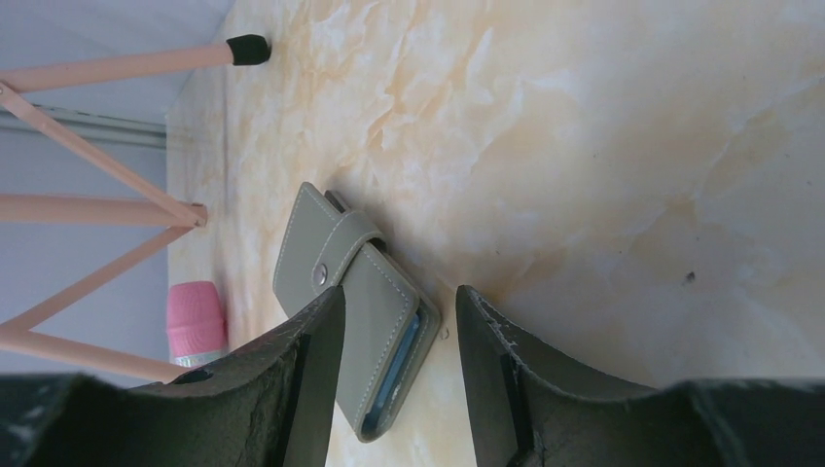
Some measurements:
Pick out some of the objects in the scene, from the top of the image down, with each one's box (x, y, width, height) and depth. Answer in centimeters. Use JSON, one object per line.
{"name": "gray leather wallet", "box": [273, 183, 168, 259], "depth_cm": 15.9}
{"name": "pink plastic bottle", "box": [167, 281, 60, 87], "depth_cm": 34.7}

